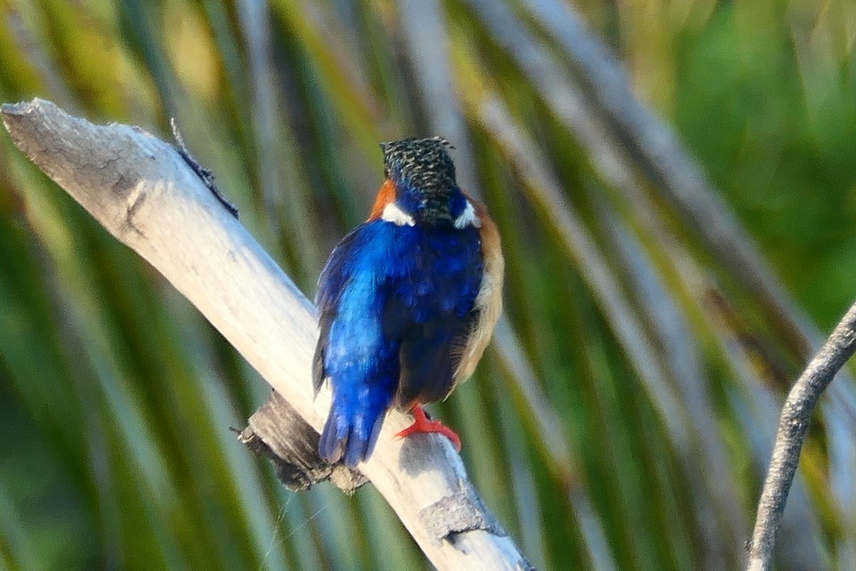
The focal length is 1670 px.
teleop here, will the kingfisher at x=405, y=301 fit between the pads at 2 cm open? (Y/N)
N.

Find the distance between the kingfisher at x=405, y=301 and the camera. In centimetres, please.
Its depth is about 52.3 cm.

